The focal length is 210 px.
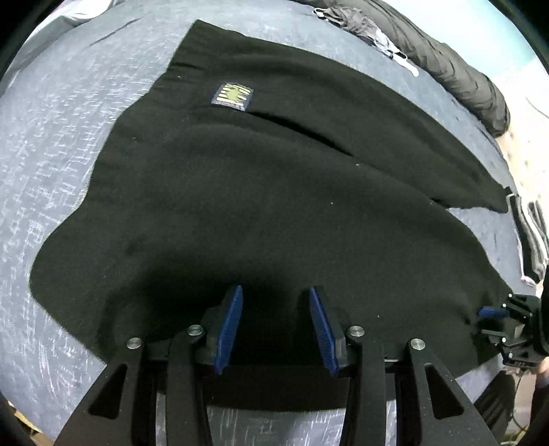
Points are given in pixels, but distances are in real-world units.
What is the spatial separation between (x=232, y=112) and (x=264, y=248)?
10.6 cm

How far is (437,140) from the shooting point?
244 mm

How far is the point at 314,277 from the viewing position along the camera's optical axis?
0.123 meters

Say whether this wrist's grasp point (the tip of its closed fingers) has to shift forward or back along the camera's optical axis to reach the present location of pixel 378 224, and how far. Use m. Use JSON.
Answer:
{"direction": "forward", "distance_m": 0.021}

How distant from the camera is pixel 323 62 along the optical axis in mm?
196

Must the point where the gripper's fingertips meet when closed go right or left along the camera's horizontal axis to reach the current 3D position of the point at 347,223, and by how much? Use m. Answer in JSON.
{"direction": "right", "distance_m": 0.050}

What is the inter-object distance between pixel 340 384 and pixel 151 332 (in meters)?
0.114

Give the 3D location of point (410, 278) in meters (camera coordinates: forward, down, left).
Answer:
(0.148, 0.035, -0.112)

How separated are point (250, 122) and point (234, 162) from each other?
0.139 ft

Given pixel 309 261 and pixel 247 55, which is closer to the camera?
pixel 309 261

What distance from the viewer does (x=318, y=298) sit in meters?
0.100

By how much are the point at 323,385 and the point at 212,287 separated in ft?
0.290

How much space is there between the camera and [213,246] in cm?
10.9

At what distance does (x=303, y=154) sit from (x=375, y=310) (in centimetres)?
12.2

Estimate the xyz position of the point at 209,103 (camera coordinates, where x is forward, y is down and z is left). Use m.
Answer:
(0.137, -0.104, 0.051)

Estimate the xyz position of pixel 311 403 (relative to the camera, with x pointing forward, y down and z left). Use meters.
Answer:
(0.098, 0.102, -0.022)

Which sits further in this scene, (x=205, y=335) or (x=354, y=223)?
(x=354, y=223)

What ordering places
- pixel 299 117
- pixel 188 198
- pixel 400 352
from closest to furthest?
1. pixel 400 352
2. pixel 188 198
3. pixel 299 117

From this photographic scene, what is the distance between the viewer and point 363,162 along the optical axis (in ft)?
0.560

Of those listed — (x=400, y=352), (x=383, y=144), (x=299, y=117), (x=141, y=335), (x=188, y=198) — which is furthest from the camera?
(x=383, y=144)

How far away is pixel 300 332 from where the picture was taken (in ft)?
0.361

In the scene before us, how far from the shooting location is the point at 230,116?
0.453ft

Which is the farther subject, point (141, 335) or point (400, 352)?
point (141, 335)

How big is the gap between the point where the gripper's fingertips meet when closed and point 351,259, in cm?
5.5

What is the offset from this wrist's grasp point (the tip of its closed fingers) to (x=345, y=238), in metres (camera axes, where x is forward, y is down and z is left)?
(0.008, -0.033, -0.048)

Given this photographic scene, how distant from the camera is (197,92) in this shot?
0.138 meters

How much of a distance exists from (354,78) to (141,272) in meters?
0.305
